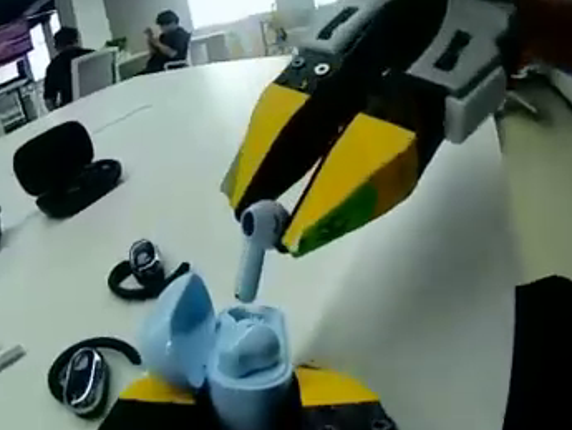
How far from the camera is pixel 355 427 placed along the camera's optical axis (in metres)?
0.068

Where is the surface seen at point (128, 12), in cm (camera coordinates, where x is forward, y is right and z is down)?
(501.8, -272.9, -361.8)

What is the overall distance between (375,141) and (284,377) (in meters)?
0.067

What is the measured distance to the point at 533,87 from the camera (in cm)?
252.5

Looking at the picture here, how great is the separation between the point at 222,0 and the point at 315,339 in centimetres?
548.2

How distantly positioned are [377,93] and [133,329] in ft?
0.483

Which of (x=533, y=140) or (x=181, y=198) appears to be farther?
(x=533, y=140)

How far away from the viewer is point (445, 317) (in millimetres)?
137

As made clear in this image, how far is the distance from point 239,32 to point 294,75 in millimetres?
5138

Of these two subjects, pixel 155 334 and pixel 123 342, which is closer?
pixel 155 334

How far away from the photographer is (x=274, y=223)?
4.02 inches

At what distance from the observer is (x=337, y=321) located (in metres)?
0.146

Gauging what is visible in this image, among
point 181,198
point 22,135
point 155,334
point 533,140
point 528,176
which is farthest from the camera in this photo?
point 533,140

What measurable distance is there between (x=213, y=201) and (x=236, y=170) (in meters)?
0.138

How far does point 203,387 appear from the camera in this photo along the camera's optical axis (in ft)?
0.272

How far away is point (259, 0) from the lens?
4261 millimetres

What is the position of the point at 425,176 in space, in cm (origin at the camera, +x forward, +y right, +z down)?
(23.8, 10.1, -2.6)

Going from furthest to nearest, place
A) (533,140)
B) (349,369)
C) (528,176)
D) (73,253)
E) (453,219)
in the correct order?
1. (533,140)
2. (528,176)
3. (73,253)
4. (453,219)
5. (349,369)

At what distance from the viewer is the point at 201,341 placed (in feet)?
0.289

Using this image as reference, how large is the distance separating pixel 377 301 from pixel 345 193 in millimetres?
78

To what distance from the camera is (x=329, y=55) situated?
122 millimetres

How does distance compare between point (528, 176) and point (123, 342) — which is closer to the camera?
point (123, 342)

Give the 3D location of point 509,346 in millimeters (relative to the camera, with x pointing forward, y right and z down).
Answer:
(116, 94, 54)
